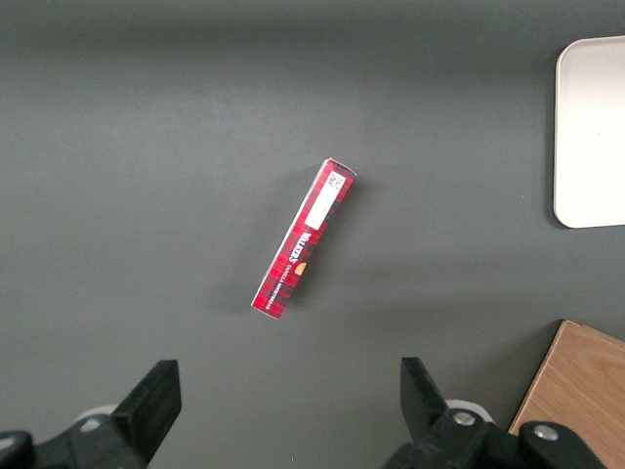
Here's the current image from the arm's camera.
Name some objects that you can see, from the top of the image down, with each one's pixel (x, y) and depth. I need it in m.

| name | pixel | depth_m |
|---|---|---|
| white plastic tray | [590, 134] | 0.539 |
| red plaid box | [334, 179] | 0.465 |

